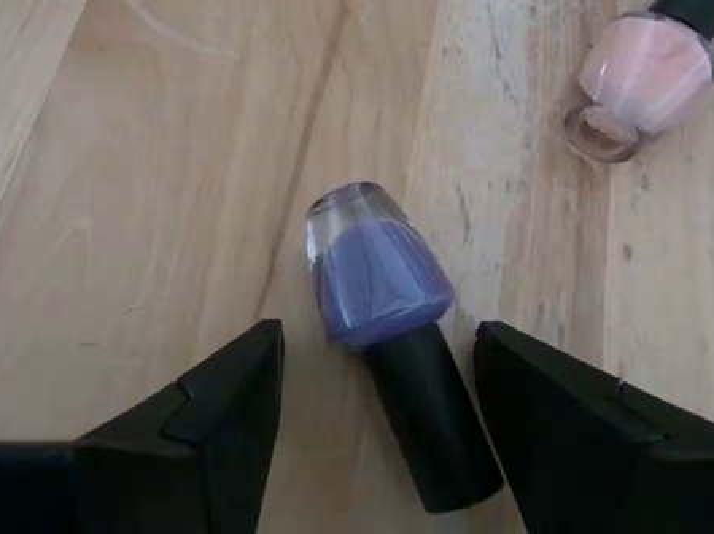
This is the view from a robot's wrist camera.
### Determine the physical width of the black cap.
1.5 centimetres.

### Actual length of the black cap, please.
3.2 centimetres.

